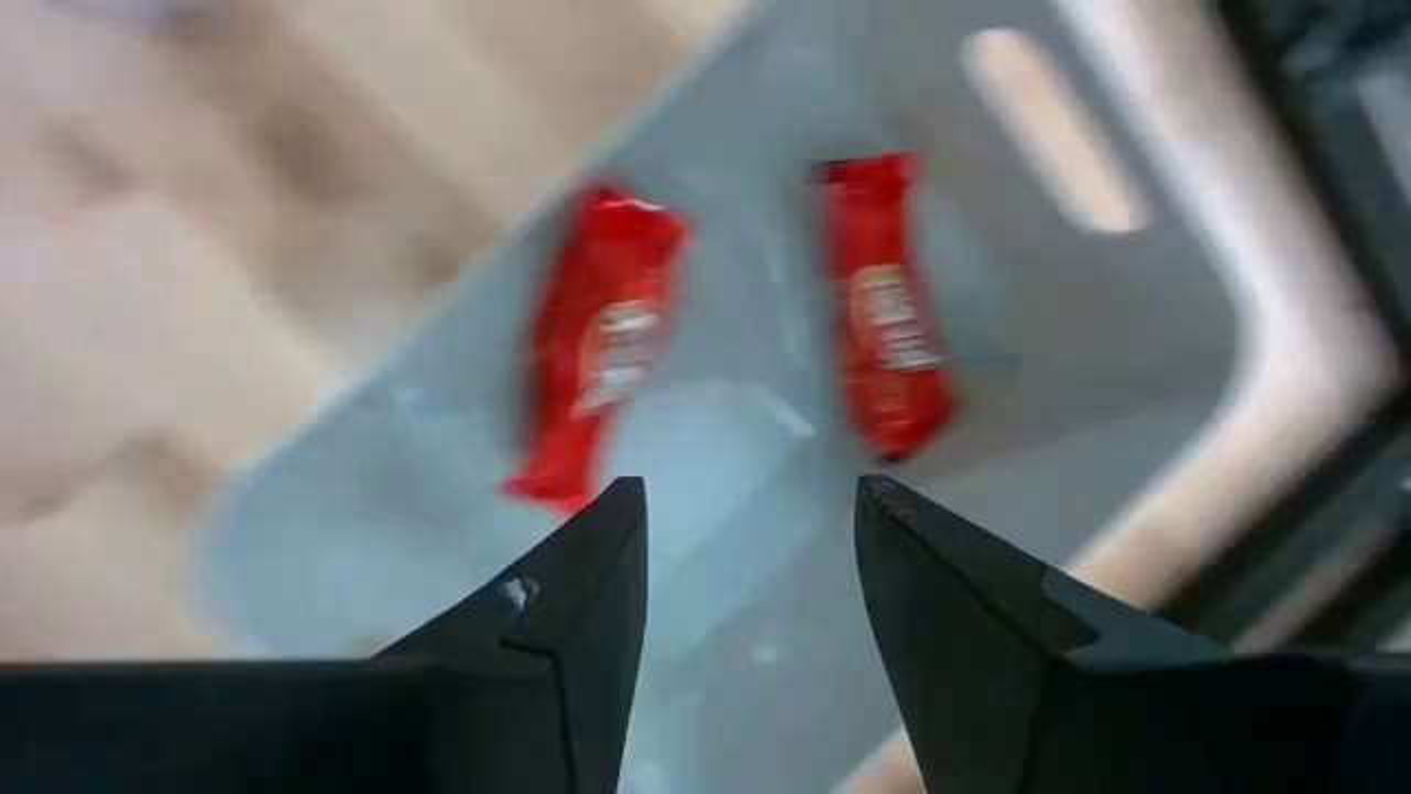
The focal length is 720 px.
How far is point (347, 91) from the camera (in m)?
0.188
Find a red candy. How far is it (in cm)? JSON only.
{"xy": [605, 309], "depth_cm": 18.5}
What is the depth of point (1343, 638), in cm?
26.4
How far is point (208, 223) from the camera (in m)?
0.187
